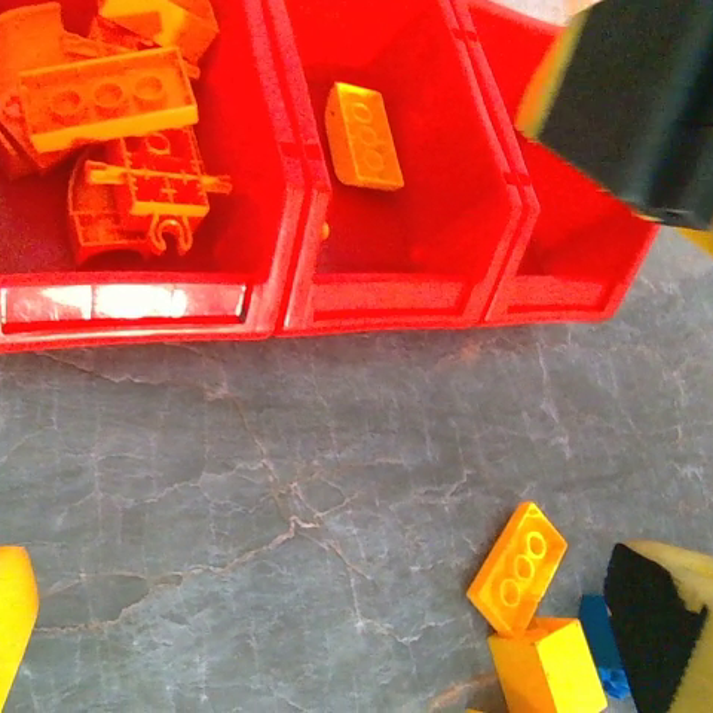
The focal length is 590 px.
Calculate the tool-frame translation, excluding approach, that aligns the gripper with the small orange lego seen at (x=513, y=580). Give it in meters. right: 0.099 m / down: 0.155 m
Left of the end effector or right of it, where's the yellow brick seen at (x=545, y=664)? right
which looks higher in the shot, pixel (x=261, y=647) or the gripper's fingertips the gripper's fingertips
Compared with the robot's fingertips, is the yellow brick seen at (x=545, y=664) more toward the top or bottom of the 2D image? bottom
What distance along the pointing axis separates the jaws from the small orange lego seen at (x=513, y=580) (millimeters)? about 146 mm
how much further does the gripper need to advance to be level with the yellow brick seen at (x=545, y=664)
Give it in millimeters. about 106 mm
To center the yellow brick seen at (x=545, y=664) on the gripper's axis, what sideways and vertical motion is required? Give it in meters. right: 0.103 m / down: 0.164 m
